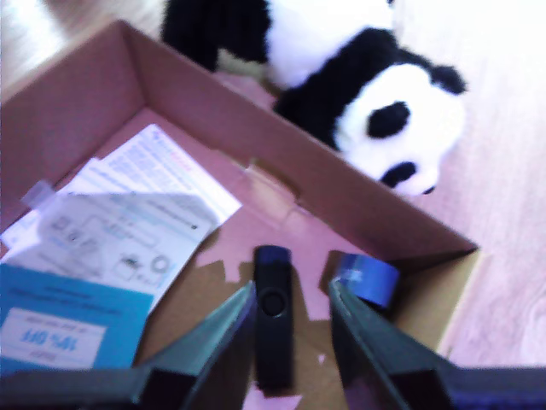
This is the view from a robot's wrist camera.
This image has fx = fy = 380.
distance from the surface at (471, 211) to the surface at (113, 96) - 0.221 m
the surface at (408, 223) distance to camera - 0.177 m
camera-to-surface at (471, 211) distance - 0.242 m
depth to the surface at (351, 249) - 0.219 m
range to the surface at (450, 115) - 0.206 m
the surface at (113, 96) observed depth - 0.212 m
